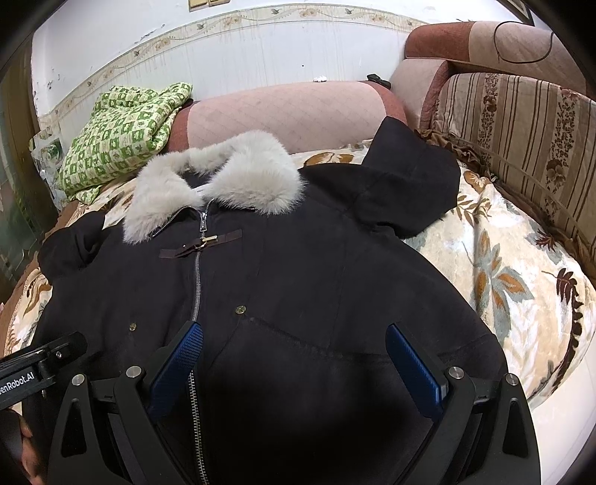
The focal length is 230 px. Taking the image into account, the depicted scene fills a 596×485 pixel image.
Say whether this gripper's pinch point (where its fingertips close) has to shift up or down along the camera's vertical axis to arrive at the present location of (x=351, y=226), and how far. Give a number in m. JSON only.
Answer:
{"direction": "up", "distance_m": 0.075}

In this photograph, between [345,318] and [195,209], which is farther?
[195,209]

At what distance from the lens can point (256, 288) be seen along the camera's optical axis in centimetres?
22.1

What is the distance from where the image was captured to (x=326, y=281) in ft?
0.708

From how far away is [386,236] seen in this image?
0.257 metres

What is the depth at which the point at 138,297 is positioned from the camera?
218 mm

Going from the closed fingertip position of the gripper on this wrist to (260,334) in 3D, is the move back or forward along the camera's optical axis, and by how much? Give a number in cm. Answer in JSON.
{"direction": "forward", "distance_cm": 4.3}

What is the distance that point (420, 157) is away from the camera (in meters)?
0.295

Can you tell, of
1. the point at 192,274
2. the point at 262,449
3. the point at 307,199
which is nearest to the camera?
the point at 262,449

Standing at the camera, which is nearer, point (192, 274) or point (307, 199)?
point (192, 274)

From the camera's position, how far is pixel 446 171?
0.970 ft

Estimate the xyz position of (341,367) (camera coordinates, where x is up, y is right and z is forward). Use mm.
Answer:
(-75, 32, 140)

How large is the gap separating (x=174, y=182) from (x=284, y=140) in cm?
37.5

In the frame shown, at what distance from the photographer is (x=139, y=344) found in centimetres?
17.0

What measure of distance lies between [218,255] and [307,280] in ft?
0.420

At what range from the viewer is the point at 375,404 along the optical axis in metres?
0.114

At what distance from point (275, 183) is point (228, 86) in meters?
0.714

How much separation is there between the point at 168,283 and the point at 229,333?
0.125 m

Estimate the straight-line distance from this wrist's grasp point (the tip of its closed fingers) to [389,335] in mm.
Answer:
53

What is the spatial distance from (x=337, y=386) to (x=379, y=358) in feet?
0.114

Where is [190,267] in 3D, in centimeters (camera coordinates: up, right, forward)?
(-1.3, -13.3, 27.3)

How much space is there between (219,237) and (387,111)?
67.7 cm

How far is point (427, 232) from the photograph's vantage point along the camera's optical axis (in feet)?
0.931

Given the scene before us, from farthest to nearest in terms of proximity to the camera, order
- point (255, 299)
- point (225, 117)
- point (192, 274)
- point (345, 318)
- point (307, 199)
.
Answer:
point (225, 117), point (307, 199), point (192, 274), point (255, 299), point (345, 318)

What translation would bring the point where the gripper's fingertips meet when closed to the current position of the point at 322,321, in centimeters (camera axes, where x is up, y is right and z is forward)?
(-1.5, 2.1, 4.6)

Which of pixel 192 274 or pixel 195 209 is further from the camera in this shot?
pixel 195 209

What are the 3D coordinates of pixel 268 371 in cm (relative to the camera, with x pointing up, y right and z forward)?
(-7.9, -1.8, 14.5)
